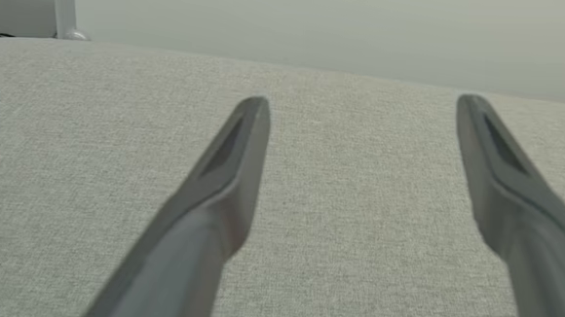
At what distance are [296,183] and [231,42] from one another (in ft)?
1.496

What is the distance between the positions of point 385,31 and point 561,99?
33.0 centimetres

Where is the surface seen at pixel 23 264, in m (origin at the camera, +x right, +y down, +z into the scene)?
(-0.132, 0.053, 0.271)

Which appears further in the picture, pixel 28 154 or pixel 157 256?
pixel 28 154

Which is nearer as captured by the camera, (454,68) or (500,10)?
(500,10)

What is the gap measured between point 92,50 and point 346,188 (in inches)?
11.89

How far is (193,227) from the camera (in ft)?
0.257

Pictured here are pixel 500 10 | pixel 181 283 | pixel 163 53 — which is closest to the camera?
pixel 181 283

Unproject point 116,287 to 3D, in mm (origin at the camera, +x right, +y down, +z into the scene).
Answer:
(-22, 17, 70)

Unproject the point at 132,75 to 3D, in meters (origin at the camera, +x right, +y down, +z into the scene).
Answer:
(-0.132, -0.076, 0.435)

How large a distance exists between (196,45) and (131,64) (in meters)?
0.300

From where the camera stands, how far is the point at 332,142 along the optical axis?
1.231 feet

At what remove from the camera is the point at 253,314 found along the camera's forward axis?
260 mm

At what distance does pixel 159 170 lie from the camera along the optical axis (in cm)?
33.4

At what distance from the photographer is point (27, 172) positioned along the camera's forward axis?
1.061 feet

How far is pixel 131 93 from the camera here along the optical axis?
0.407m

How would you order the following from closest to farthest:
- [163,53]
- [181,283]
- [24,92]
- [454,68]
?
1. [181,283]
2. [24,92]
3. [163,53]
4. [454,68]

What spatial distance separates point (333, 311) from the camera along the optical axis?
264mm

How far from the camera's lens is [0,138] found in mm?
349

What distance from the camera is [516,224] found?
7.6 cm

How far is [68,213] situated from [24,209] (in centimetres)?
2.4

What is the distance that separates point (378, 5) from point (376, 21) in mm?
27
